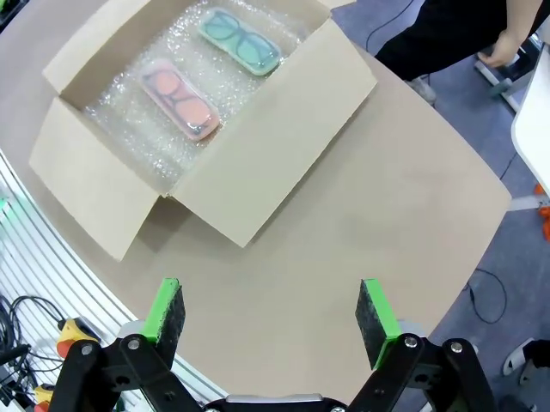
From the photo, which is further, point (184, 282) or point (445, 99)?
point (445, 99)

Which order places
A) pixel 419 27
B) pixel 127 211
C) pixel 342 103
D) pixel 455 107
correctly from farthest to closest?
pixel 455 107, pixel 419 27, pixel 342 103, pixel 127 211

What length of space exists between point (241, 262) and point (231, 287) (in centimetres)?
4.1

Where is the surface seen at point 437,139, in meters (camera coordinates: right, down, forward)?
(0.286, -0.128, 0.485)

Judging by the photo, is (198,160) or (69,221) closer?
(198,160)

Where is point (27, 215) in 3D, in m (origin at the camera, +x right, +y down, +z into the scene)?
(-0.604, 0.007, 0.585)

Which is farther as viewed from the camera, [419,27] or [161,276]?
[419,27]

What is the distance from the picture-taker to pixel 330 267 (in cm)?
46.3

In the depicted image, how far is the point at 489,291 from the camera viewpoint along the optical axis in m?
1.36

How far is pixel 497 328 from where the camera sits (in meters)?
1.34

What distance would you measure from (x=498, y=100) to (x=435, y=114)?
1500mm

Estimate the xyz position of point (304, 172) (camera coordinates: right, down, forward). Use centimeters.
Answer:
(4.1, -5.7, 43.7)

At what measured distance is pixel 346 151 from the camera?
18.79 inches

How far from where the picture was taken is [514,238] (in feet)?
4.56

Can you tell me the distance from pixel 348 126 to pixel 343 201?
0.403 ft

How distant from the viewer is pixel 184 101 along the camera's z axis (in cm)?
46.9

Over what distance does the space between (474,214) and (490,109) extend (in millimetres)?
1433

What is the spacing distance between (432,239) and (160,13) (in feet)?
1.96

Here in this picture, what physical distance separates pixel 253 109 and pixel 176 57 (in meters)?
0.22

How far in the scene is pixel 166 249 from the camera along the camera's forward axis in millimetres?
456

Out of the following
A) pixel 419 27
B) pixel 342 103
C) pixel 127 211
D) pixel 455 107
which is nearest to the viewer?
pixel 127 211

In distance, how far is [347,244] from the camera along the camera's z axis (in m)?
0.47

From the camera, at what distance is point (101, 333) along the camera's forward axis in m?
0.58
